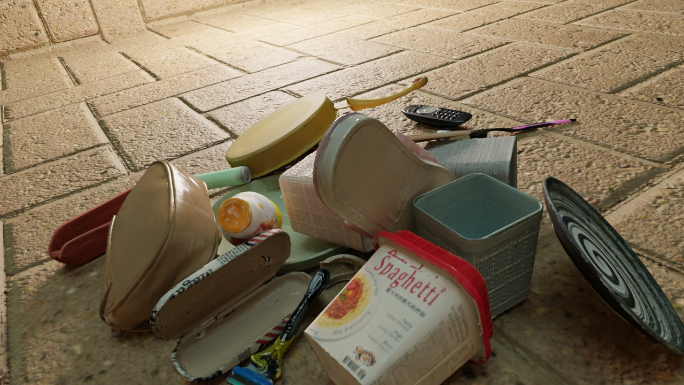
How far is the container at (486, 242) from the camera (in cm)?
47.2
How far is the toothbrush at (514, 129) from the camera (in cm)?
81.0
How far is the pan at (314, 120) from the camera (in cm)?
80.3
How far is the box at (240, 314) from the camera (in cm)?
47.9
